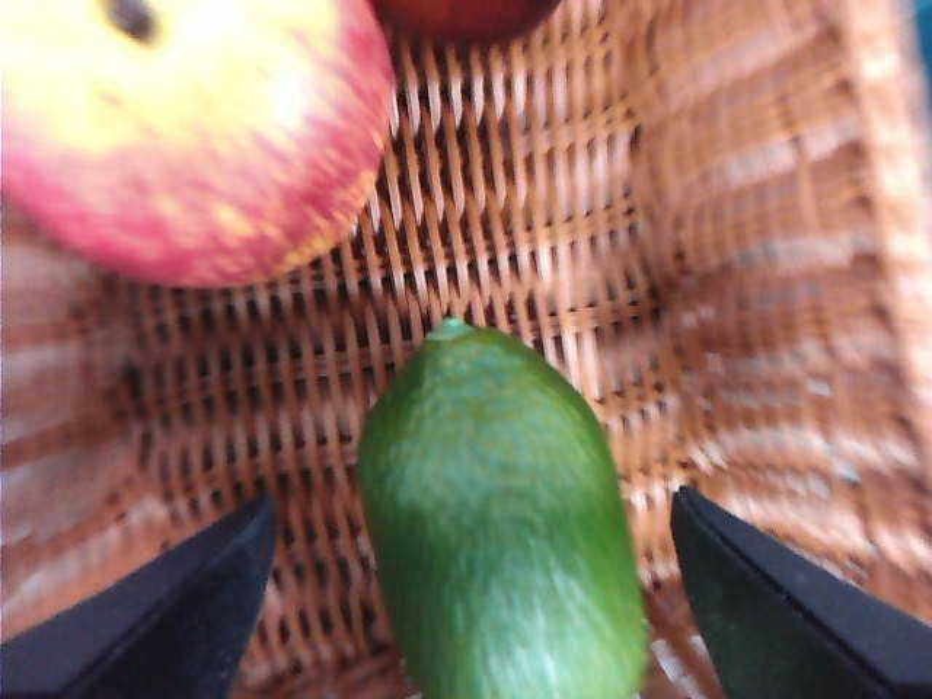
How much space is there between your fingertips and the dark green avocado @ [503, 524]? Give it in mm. 10 mm
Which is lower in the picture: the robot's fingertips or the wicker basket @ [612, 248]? The robot's fingertips
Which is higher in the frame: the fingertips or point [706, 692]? The fingertips
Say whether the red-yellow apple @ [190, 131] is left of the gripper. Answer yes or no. Yes
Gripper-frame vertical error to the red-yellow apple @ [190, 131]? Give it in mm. 67 mm up
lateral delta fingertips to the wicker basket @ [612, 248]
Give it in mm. 33 mm right
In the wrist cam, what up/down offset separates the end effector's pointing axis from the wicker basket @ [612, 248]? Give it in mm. 36 mm up
